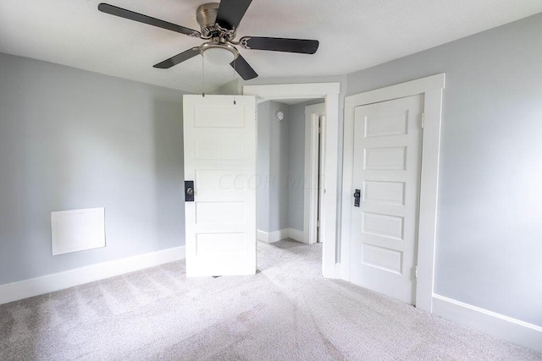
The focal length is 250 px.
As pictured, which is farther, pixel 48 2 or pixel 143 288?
pixel 143 288

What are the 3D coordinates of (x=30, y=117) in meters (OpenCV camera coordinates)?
(-2.21, -0.58, 2.26)

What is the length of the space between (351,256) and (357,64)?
6.37 feet

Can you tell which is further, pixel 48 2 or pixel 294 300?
pixel 294 300

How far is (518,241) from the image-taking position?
1.70 m

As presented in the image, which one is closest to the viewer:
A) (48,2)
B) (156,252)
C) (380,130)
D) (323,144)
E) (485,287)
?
(48,2)

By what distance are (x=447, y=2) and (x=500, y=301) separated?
2054mm

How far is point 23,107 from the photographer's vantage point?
2227mm

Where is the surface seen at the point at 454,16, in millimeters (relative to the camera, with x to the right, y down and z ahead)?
(1194, -1070, 1601)

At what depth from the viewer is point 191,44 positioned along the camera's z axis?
203 centimetres

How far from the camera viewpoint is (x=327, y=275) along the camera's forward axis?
2734 mm

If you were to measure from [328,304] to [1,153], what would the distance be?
3.16 metres

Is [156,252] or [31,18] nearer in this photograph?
[31,18]

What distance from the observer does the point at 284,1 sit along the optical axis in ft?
4.78

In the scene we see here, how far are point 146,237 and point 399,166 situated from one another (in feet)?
9.56

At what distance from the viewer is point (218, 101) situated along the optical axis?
2.60m

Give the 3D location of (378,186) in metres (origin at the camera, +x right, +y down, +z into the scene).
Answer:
(1.04, 0.06, 2.38)

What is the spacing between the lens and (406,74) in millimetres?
2180

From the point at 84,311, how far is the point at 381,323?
2445 mm

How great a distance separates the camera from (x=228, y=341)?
1.71 metres

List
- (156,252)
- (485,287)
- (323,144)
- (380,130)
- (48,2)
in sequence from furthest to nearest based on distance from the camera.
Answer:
(323,144)
(156,252)
(380,130)
(485,287)
(48,2)

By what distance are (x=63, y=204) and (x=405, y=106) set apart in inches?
134

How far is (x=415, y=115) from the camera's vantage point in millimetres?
2133
